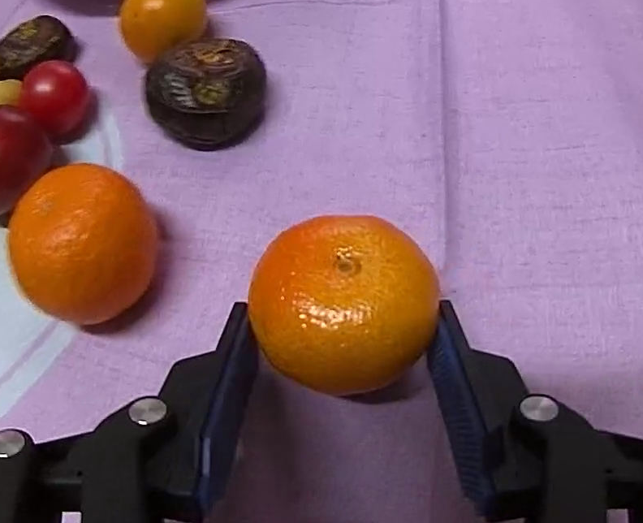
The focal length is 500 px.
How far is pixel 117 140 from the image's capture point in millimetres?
172

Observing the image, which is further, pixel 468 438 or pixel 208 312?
pixel 208 312

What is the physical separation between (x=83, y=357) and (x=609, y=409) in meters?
0.146

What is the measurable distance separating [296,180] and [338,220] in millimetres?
48

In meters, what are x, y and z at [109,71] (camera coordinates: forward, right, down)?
(0.191, -0.093, -0.079)

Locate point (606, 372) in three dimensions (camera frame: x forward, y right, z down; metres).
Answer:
(0.116, 0.075, 0.032)

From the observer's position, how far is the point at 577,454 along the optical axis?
0.214ft

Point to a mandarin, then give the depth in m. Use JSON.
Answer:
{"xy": [345, 305], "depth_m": 0.100}

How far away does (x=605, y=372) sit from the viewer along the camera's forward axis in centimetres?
11.6

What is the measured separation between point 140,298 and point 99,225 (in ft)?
0.107

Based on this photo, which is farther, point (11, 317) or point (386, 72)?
point (386, 72)

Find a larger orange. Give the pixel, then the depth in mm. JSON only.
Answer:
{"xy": [83, 242], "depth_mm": 114}

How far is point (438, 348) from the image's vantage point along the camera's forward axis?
103 millimetres

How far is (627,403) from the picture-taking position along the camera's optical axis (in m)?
0.111

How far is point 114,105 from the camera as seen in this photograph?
0.180 meters

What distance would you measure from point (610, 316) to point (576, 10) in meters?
0.144

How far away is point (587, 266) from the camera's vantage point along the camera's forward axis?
0.430ft

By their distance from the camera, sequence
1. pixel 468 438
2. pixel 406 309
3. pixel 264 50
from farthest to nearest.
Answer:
pixel 264 50 > pixel 406 309 > pixel 468 438

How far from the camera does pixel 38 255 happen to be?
0.115 m
